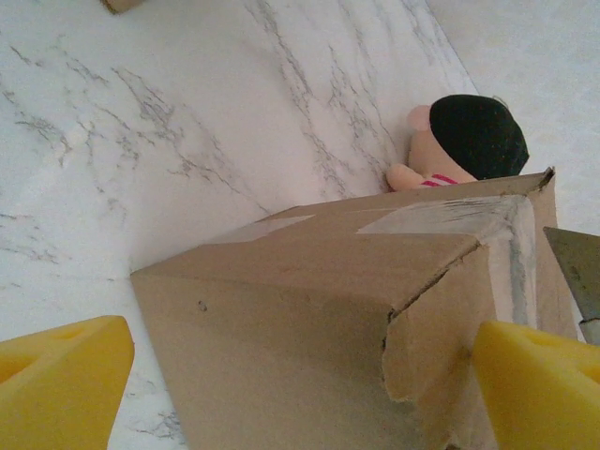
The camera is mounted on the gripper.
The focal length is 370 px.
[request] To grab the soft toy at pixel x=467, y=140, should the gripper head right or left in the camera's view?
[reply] Right
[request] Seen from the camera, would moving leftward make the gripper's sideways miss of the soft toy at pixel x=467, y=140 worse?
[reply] Yes
